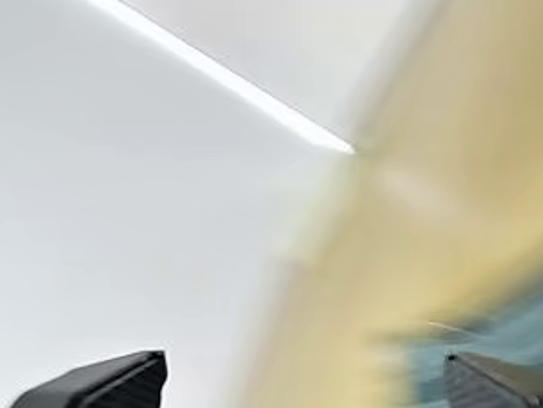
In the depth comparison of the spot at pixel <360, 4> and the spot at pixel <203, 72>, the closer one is the spot at pixel <360, 4>.
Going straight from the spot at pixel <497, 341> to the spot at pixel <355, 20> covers 706 millimeters.
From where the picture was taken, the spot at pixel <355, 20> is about 881 millimeters away.
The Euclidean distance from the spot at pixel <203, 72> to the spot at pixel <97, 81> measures 188 millimeters.
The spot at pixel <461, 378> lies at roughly 88 millimeters from the camera.
